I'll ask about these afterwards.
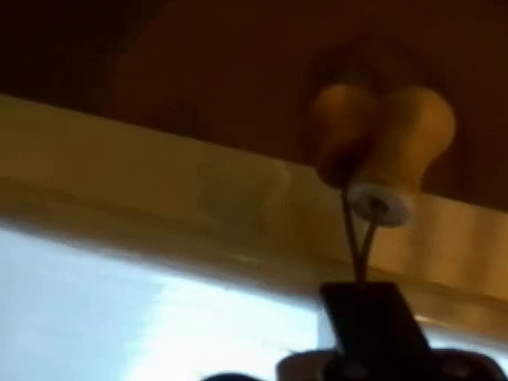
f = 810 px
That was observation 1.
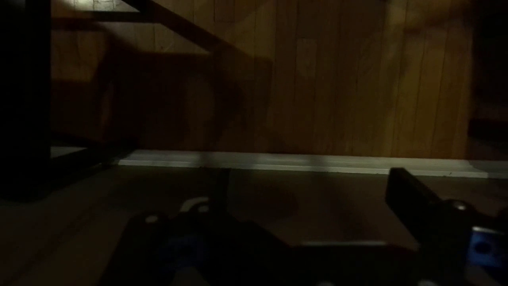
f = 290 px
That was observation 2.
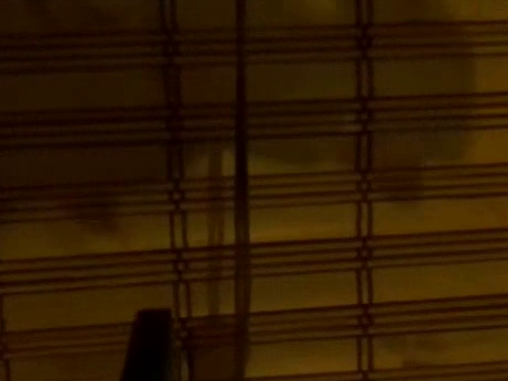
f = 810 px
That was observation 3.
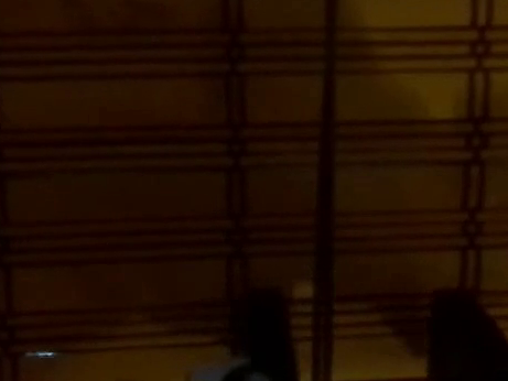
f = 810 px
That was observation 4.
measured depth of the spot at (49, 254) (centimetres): 16.2
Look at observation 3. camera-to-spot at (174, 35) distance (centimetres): 20.4
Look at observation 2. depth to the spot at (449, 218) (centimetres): 10.6
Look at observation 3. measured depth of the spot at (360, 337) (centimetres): 21.9
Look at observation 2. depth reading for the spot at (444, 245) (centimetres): 8.7
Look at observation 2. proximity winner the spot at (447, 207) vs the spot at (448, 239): spot at (448, 239)
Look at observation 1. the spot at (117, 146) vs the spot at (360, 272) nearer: spot at (360, 272)
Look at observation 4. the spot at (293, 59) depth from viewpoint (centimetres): 16.3
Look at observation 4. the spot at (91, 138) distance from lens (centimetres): 16.0
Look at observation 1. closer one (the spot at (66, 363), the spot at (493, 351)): spot at (493, 351)
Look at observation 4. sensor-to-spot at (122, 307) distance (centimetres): 16.5
